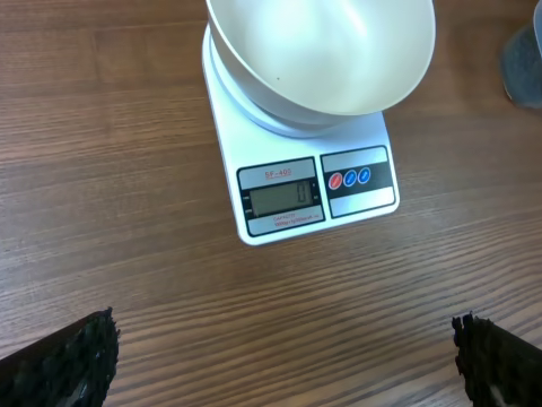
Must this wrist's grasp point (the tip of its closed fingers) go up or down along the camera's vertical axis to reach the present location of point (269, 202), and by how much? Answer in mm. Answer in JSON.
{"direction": "up", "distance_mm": 34}

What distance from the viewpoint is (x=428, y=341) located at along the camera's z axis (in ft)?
1.104

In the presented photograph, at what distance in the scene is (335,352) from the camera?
31.2cm

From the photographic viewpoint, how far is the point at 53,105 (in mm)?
283

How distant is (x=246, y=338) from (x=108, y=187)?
15.8 cm

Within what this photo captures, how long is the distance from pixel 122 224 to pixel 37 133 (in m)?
0.089

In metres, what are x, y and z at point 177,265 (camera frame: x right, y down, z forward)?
(-0.071, 0.048, 0.289)

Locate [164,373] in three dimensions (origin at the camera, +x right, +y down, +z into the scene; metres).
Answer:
(-0.079, 0.126, 0.276)

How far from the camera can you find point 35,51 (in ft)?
0.936

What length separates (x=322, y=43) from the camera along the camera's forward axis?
30.5cm

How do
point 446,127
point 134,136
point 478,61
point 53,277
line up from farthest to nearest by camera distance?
point 478,61 → point 446,127 → point 134,136 → point 53,277

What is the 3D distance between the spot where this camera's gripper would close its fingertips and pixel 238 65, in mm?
172

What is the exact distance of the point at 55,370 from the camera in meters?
0.075

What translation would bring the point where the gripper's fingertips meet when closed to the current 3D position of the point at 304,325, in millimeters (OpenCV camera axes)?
(23, 69, 213)

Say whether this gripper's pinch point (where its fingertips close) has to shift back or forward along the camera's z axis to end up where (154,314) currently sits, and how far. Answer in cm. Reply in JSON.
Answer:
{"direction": "forward", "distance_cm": 18.5}

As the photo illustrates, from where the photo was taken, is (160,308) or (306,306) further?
(306,306)

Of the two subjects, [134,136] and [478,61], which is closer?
[134,136]

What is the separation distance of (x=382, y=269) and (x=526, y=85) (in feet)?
0.863

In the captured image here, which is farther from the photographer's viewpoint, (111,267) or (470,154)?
(470,154)

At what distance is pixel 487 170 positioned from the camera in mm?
384

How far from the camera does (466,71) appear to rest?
397mm

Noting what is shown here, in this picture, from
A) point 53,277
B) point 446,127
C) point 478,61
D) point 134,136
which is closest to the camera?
point 53,277

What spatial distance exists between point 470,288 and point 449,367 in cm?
8.0

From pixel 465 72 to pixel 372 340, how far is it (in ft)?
1.011

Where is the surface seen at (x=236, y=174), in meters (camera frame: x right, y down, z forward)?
(-0.026, -0.022, 0.288)

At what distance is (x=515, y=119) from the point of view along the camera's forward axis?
0.407 metres

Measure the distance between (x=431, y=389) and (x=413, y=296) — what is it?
0.087 metres
